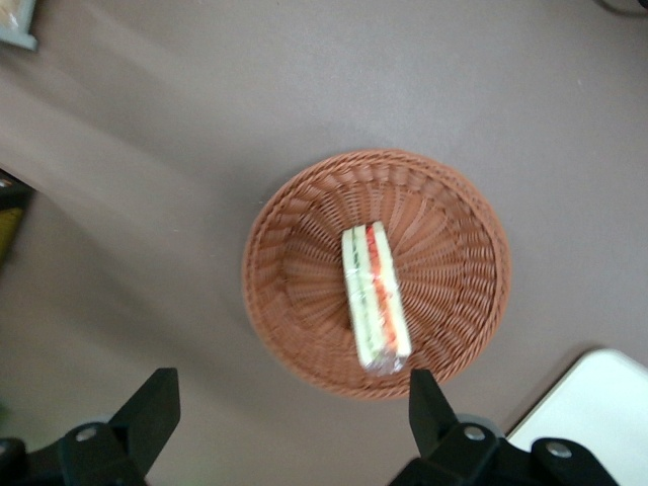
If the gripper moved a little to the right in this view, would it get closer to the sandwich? yes
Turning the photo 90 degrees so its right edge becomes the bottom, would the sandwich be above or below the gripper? below
